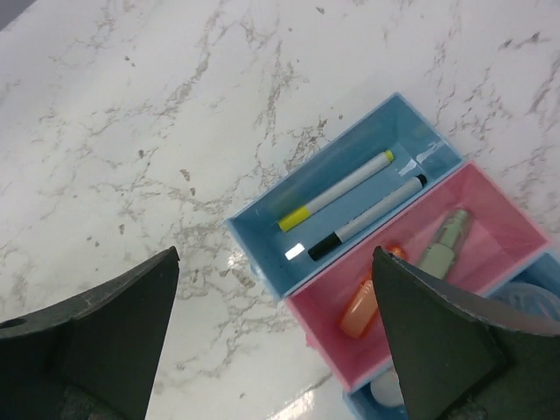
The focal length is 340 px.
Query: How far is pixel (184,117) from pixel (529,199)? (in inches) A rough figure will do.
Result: 14 inches
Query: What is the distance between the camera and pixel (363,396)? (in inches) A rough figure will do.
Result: 10 inches
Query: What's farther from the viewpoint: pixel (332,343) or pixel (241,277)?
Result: pixel (241,277)
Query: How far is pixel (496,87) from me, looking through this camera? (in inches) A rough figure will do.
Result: 12 inches
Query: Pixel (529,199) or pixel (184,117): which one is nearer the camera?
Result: pixel (529,199)
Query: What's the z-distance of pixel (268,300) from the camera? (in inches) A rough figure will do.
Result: 13 inches
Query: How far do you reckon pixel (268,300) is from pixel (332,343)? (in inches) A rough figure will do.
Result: 3 inches
